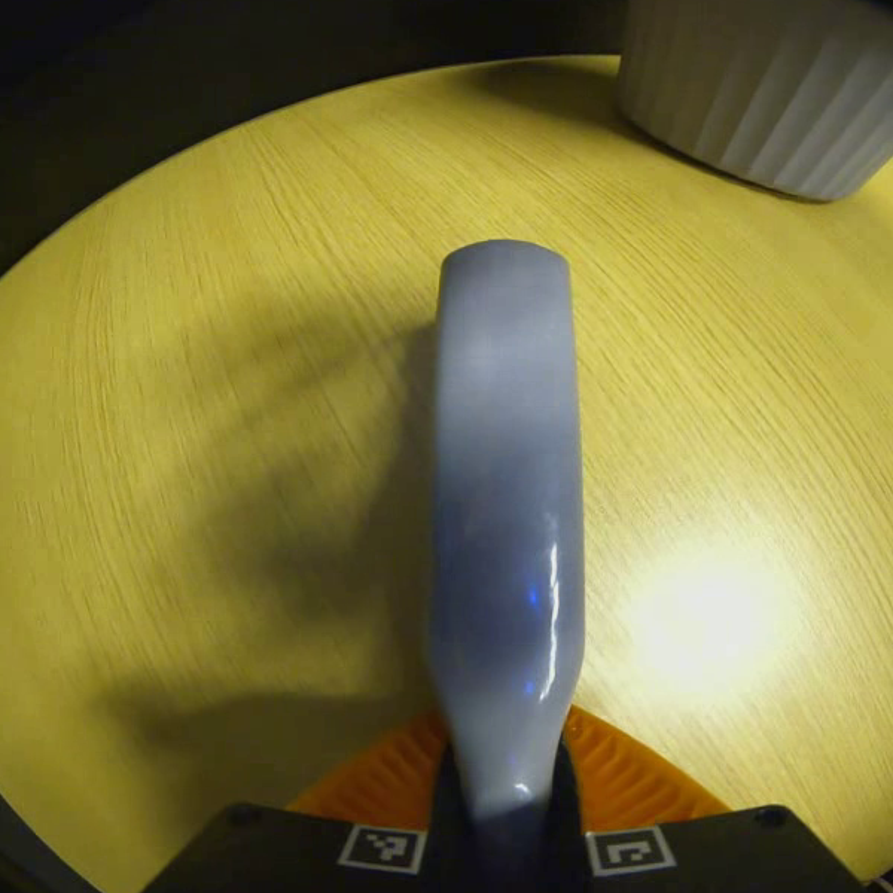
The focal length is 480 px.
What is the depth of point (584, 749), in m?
0.106
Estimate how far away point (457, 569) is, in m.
0.103
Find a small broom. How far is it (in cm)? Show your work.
Location: (505, 520)
Endpoints: (429, 631), (584, 631)
Size in pixels = 584 - 429 = 155 px
Real size ≈ 3.5 cm
Distance = focal length × real size / size in pixels = 480 × 3.5 / 155 = 10.8 cm
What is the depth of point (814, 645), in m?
0.148
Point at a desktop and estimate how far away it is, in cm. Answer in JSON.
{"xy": [155, 475], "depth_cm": 15.3}
